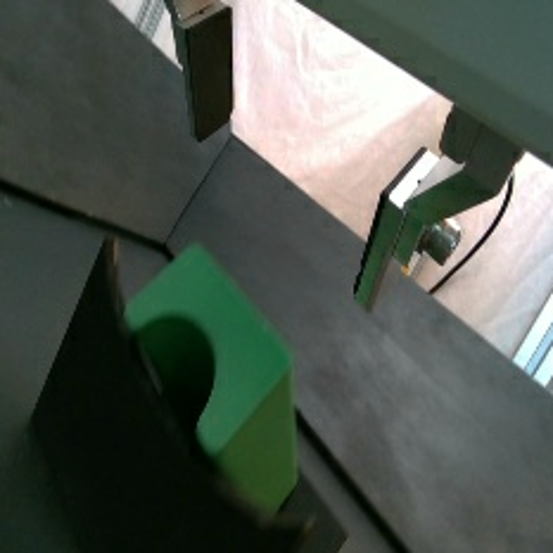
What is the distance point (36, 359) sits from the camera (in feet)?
0.638

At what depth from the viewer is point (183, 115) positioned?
1.684ft

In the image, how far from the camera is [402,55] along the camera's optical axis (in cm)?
7.0

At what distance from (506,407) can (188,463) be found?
0.344 m

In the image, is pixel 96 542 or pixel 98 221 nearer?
pixel 96 542

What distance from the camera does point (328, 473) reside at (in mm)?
318

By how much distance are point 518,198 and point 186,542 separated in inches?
20.72

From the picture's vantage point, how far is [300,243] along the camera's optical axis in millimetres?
470

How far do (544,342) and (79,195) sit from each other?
51.8cm

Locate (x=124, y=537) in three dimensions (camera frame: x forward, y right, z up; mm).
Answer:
(130, -54, -70)

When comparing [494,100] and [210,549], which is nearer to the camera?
[494,100]

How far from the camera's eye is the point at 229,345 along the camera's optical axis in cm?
12.9

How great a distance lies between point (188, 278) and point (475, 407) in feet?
1.046

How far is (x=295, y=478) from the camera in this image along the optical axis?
0.640 feet

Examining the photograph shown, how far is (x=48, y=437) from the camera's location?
0.159 m

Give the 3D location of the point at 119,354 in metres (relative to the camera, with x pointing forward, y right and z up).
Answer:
(0.143, -0.061, -0.023)

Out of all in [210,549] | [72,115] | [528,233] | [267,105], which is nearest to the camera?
[210,549]

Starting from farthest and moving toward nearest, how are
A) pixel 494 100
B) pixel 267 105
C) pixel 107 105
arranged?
1. pixel 267 105
2. pixel 107 105
3. pixel 494 100

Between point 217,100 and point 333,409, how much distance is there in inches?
10.16

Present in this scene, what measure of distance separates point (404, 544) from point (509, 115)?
0.294 m

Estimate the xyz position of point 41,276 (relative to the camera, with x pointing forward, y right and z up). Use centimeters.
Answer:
(25.4, -16.6, 0.0)

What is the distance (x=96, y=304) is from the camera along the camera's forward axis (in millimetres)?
154

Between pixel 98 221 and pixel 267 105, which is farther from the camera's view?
pixel 267 105
